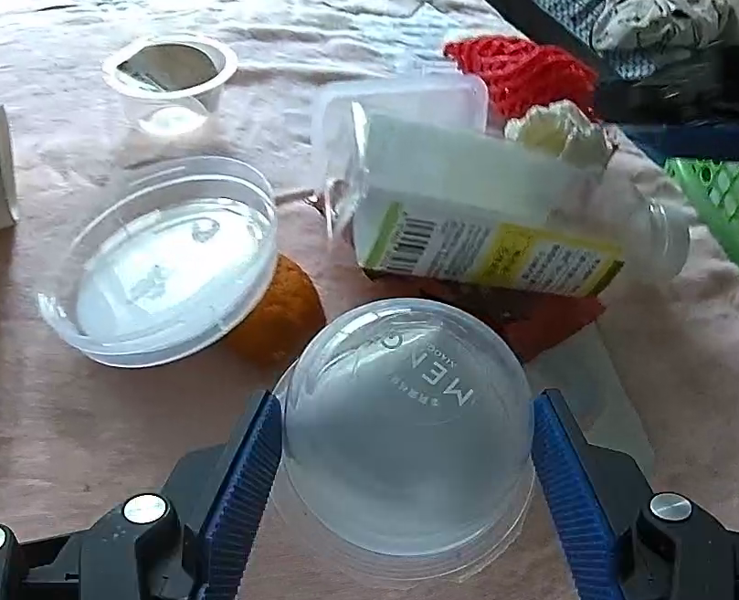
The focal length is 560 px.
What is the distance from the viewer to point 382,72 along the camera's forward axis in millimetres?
345

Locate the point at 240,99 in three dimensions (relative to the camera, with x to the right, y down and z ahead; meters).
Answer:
(-0.074, -0.112, 0.298)

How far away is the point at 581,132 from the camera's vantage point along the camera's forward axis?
0.24 m

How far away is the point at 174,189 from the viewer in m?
0.24

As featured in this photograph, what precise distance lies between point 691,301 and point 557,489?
0.668ft

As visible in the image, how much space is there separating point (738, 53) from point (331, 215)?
165 millimetres

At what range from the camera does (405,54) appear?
0.37m

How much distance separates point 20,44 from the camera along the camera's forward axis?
313 mm

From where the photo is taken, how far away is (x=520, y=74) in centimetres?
28.1

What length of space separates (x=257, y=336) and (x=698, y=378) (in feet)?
0.62

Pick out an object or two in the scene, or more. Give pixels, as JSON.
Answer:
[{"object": "clear plastic dome lid", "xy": [404, 433]}, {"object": "clear round tub", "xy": [166, 268]}, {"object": "small clear cup", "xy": [171, 82]}]

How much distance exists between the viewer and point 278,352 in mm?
188

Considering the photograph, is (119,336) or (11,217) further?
(11,217)

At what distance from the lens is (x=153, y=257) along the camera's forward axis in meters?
0.20

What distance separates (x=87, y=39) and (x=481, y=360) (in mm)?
354

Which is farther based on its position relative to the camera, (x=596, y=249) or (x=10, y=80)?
(x=10, y=80)

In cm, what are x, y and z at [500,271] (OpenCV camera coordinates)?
(4.9, -1.0, 20.7)

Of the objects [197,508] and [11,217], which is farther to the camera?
[11,217]
